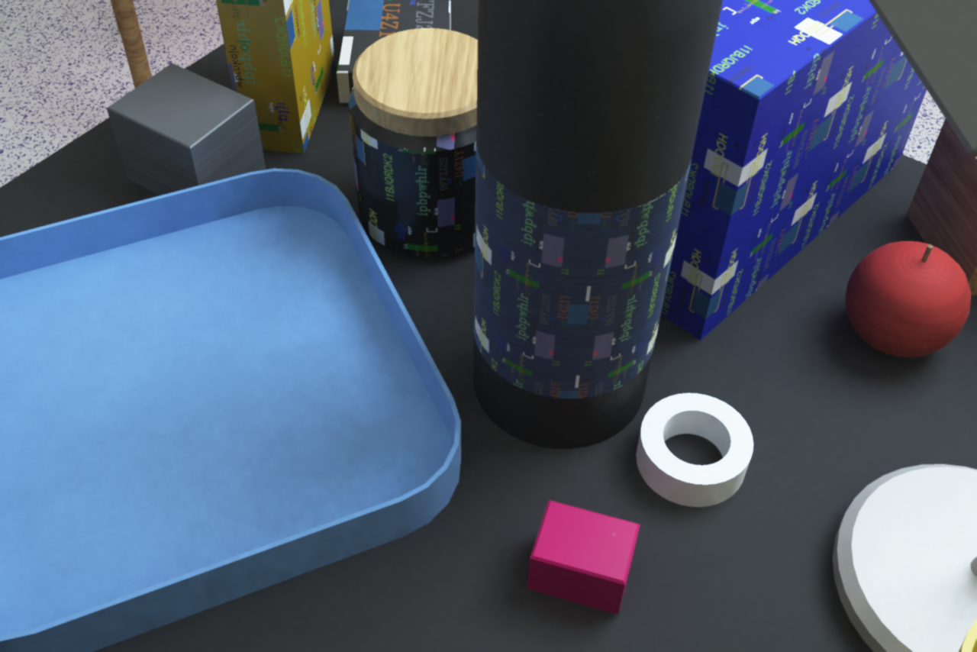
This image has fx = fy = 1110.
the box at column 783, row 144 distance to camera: 52.0 cm
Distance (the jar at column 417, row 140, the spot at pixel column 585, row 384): 15.5 cm
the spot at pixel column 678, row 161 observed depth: 42.5 cm
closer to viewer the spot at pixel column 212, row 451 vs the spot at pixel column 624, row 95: The spot at pixel column 624, row 95
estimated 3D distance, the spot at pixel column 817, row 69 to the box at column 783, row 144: 3.8 cm
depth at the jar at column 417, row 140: 56.0 cm
